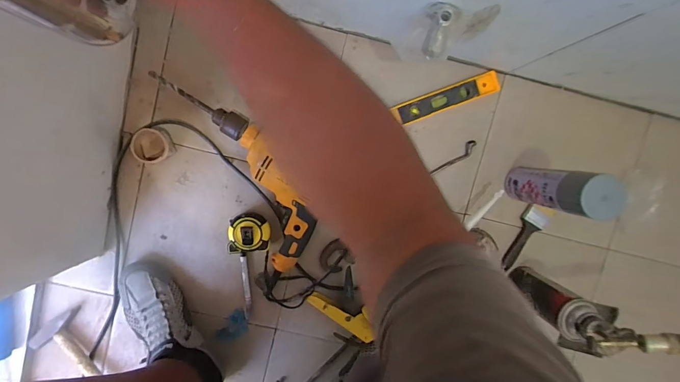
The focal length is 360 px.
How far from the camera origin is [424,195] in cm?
24.1

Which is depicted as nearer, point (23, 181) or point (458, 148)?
point (23, 181)

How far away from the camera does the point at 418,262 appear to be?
8.46 inches

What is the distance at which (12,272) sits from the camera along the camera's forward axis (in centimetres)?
46.3

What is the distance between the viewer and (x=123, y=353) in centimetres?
66.9

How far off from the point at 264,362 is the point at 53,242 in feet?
1.348

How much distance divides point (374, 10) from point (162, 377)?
61.4 cm

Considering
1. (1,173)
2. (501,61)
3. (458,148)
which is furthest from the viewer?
(458,148)

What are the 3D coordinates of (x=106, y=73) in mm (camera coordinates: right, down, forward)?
(-362, -183, 556)

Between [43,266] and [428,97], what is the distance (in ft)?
2.185

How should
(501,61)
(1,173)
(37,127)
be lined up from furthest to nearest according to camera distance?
(501,61) → (37,127) → (1,173)

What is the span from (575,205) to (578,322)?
0.181m

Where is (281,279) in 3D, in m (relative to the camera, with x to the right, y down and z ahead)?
(-0.111, 0.168, 0.678)

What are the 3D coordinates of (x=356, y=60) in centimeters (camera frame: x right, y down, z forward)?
(2.9, -23.3, 64.0)

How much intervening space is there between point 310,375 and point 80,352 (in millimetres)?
419

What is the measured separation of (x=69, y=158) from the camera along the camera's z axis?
1.716ft

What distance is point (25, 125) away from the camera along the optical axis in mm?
432

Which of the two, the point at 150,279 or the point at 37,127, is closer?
the point at 37,127

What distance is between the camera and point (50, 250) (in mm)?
528

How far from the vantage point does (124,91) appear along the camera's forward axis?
61.0 cm

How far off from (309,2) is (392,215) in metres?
0.452

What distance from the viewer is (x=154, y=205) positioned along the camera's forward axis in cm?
64.5

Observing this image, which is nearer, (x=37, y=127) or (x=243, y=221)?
(x=37, y=127)
